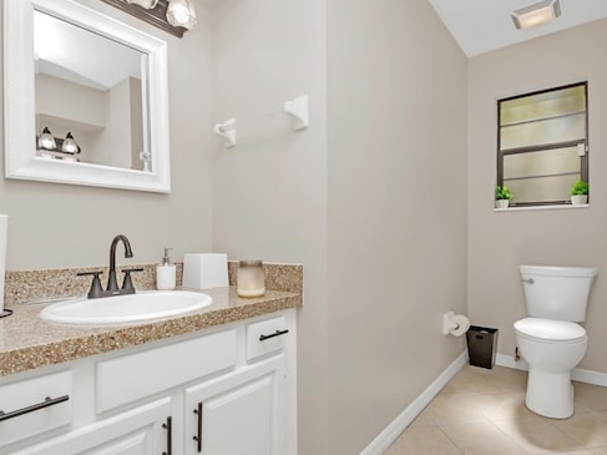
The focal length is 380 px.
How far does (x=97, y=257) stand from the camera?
1.57m

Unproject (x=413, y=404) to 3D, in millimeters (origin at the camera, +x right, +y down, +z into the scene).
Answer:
(612, 982, 2088)

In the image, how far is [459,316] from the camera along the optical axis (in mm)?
2655

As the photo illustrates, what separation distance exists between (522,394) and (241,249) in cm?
198

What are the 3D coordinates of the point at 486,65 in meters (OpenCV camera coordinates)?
(1.45, -1.28, 2.90)

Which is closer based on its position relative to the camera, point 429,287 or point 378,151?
point 378,151

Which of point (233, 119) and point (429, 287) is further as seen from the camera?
point (429, 287)

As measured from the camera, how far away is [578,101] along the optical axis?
104 inches

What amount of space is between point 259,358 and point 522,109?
275 cm

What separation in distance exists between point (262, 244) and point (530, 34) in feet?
8.29

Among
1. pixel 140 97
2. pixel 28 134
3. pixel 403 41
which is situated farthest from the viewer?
pixel 403 41

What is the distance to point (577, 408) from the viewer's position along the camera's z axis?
2.13 meters

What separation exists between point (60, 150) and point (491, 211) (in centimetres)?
274

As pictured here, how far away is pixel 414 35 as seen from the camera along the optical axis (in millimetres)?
2159

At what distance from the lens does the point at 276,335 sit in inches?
57.1

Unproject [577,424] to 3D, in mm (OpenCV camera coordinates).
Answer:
(1463, 1049, 1957)

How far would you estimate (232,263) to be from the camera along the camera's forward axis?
181 cm

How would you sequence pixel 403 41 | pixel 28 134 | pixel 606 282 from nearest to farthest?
pixel 28 134 → pixel 403 41 → pixel 606 282

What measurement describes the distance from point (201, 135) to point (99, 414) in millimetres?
1333

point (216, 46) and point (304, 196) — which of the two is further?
point (216, 46)

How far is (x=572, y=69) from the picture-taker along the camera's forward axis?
2542mm

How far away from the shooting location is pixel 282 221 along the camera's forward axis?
1.63 metres

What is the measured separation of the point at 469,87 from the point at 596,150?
103 centimetres
